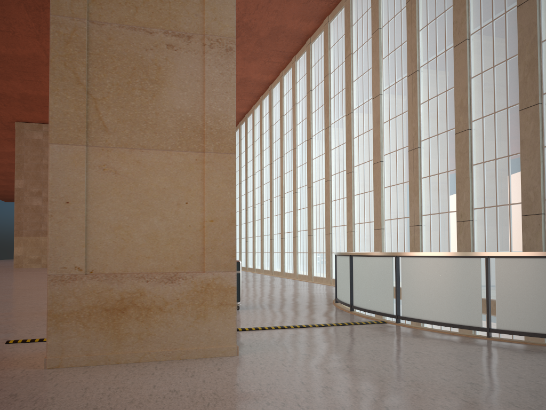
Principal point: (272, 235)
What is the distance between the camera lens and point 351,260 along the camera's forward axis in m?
14.0

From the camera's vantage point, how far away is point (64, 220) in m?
7.48

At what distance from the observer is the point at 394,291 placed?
23229 millimetres

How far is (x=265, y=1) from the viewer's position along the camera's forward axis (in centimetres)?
2933

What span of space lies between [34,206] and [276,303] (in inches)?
1949

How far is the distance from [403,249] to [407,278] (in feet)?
38.3

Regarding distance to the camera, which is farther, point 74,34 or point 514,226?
point 514,226

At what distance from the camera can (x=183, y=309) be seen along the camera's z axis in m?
7.96

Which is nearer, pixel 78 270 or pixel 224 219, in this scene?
pixel 78 270

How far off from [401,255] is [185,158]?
6046 mm

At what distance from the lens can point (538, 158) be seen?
49.0 ft

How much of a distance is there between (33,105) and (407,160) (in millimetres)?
43091

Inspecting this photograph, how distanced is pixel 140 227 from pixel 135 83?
2404mm

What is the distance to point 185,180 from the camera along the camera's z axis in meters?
8.08

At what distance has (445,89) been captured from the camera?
1965cm

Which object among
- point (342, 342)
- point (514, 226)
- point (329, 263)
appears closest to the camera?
point (342, 342)

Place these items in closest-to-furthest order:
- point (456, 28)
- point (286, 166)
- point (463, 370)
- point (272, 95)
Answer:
point (463, 370)
point (456, 28)
point (286, 166)
point (272, 95)

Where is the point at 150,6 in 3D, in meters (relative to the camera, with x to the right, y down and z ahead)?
(-2.09, -3.89, 8.01)

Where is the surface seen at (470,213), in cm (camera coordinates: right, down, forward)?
(752, -84, 1797)

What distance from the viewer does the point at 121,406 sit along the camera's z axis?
552 centimetres

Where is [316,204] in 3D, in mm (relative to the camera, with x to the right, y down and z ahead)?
(3066, -2201, 33287)

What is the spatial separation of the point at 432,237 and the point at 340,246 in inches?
372

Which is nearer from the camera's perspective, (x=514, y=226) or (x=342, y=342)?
(x=342, y=342)
